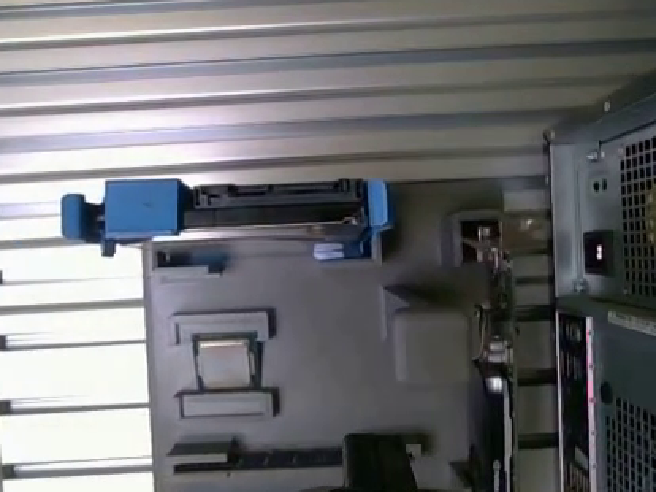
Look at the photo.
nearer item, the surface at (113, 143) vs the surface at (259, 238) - The surface at (259, 238)
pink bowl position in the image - Can't see any pink bowl
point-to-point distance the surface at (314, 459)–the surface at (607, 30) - 31.2 cm
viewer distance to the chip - 36.4 cm
